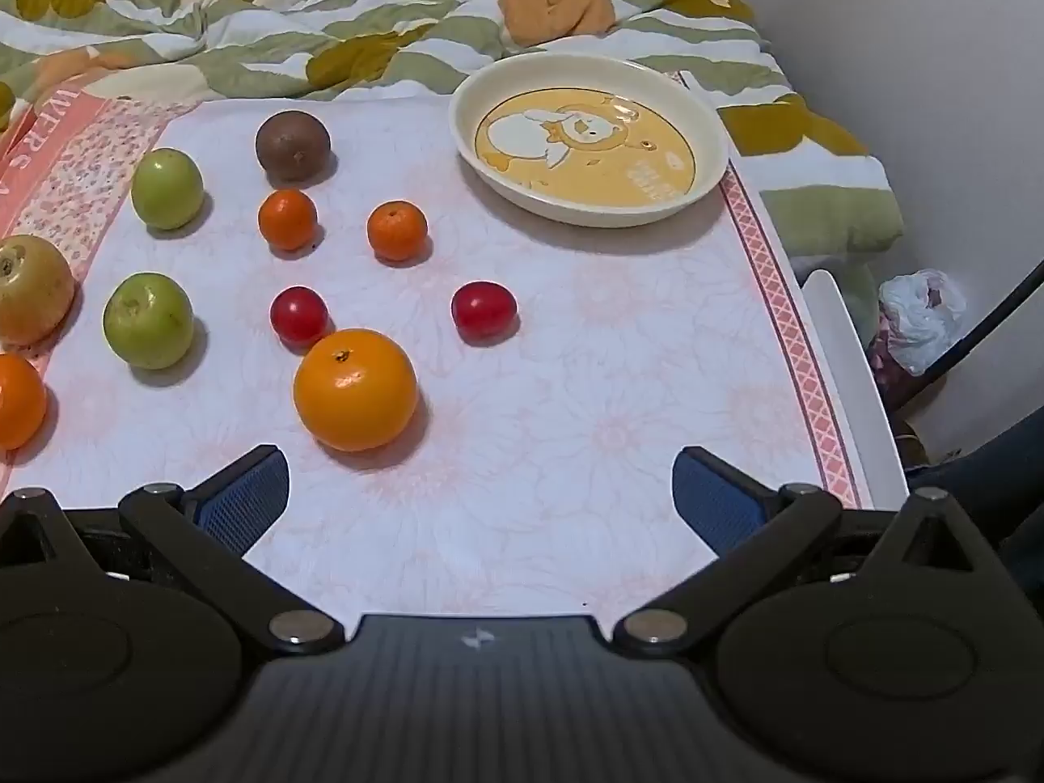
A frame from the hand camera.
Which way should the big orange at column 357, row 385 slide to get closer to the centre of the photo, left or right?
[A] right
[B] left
[A] right
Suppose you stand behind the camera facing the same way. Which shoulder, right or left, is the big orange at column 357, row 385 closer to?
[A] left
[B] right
[A] left
